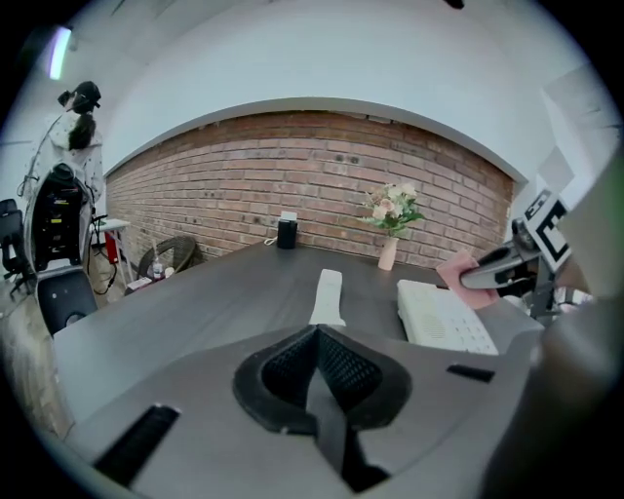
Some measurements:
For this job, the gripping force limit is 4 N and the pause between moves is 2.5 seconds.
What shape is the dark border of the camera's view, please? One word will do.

Round

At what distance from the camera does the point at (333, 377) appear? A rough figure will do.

About 7 cm

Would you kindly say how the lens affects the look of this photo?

The wide fisheye lens makes straight lines look curved and leaves the corners dark.

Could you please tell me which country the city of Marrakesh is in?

Morocco

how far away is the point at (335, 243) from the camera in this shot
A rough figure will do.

About 71 cm

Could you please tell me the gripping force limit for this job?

4 N

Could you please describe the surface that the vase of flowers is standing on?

It is standing on a dark grey tabletop.

